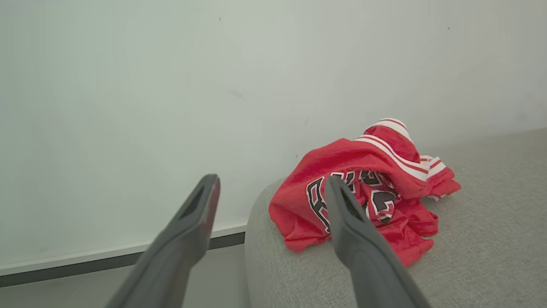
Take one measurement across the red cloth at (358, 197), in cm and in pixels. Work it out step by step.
Physical span ≈ 14.8 cm
Endpoints: (311, 152), (420, 257)
Span in the image = sqrt((420 - 311)^2 + (257 - 152)^2) = 151 px
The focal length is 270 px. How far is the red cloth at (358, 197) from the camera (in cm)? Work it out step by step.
Distance from the camera = focal length * physical span / span in the image = 270 * 14.8 / 151 = 26.5 cm
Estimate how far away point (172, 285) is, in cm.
6.7
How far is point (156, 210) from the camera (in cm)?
69.5
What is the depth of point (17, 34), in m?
0.477
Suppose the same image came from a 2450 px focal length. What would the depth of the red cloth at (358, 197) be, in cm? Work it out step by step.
Distance from the camera = focal length * physical span / span in the image = 2450 * 14.8 / 151 = 240.1 cm
